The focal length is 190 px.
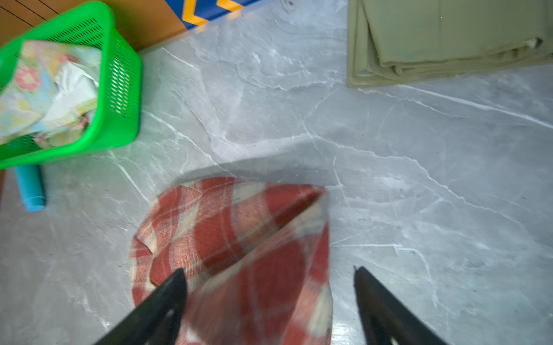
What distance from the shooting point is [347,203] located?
26.7 centimetres

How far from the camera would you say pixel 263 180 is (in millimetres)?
307

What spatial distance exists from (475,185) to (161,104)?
0.51 meters

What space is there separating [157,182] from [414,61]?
1.444 ft

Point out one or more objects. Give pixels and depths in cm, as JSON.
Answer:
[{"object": "olive-green skirt", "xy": [448, 39], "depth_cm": 24.3}]

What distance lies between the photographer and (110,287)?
0.36 metres

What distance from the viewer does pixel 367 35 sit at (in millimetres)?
272

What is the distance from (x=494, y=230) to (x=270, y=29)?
1.355ft

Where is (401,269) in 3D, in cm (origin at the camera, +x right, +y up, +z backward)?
(16.1, -11.8, -23.7)

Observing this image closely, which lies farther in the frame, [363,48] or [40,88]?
[40,88]

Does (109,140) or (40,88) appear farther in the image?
(40,88)

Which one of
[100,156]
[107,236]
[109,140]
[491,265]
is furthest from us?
[100,156]

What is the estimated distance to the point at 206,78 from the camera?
0.37m

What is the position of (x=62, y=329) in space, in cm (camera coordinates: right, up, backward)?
(-40.0, -29.5, -37.4)

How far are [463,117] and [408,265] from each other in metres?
0.19

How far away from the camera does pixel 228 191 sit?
0.28 metres

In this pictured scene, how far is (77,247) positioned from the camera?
1.305ft

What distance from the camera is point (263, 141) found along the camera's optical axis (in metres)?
0.32
